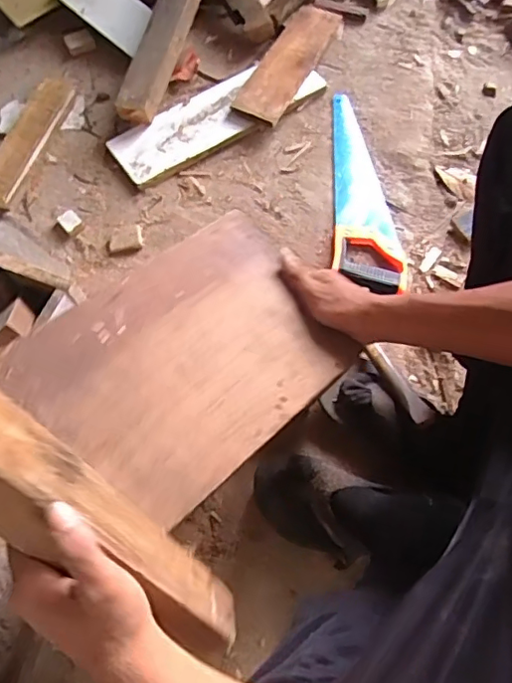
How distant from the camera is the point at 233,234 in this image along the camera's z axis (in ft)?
2.091

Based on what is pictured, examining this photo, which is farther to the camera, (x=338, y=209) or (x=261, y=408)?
(x=338, y=209)

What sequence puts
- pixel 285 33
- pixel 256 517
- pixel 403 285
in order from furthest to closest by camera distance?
pixel 285 33 → pixel 403 285 → pixel 256 517

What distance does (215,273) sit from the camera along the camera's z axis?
61.2 cm

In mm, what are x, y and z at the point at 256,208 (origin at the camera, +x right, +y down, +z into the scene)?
(4, -229, 953)

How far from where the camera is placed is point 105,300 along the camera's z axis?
571 millimetres

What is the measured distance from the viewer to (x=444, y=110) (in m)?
1.043

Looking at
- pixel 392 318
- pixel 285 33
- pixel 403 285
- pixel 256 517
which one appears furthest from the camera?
pixel 285 33

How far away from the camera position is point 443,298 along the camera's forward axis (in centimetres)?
52.4

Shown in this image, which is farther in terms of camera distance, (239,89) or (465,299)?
(239,89)

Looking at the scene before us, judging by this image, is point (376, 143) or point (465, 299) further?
point (376, 143)

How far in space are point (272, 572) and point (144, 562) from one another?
1.196 feet

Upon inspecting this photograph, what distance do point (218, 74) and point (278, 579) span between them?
2.945ft

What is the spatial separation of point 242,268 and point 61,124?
62.5 centimetres

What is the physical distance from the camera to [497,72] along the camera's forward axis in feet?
3.552

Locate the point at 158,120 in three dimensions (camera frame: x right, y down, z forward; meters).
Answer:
(-0.171, -0.395, 1.005)

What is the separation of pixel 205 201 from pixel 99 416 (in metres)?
0.539

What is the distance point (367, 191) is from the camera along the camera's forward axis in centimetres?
94.9

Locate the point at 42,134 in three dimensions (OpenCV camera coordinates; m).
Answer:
(-0.375, -0.368, 1.018)

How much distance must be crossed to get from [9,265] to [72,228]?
161 millimetres

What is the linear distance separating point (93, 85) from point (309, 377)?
80.1cm

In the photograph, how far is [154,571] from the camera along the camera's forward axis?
414 mm

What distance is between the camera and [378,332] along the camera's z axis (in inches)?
22.73
